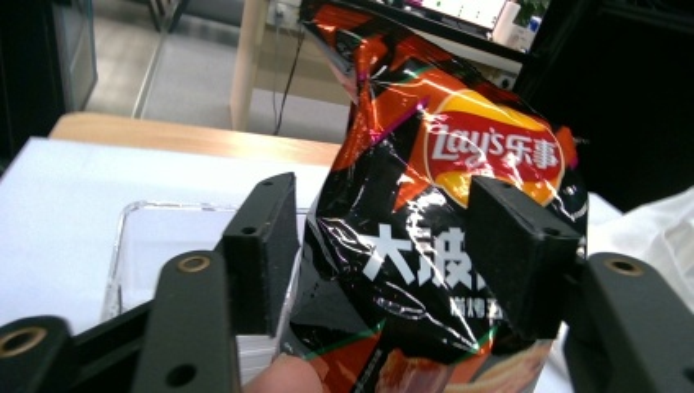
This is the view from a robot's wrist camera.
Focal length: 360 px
**In terms of distance from the camera, does the point at [117, 18] exceed the point at [396, 128]?**
yes

**depth from camera for the chip bag located at [426, 238]**
Maybe 13.5 cm.

**Pick the nearer of the point at [269, 120] and the point at [401, 225].**
The point at [401, 225], I think.

**How much is the distance from the point at [360, 233] to the chip bag located at [426, 238]?**
~2.5 cm

